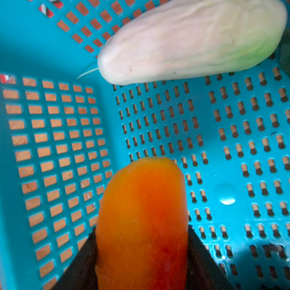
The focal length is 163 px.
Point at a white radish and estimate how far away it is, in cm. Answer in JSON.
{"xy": [188, 40], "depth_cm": 10.1}
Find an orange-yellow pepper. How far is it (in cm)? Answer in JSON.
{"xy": [142, 200], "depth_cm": 7.3}
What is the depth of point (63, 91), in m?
0.149
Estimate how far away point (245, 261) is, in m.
0.135
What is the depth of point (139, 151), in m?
0.171
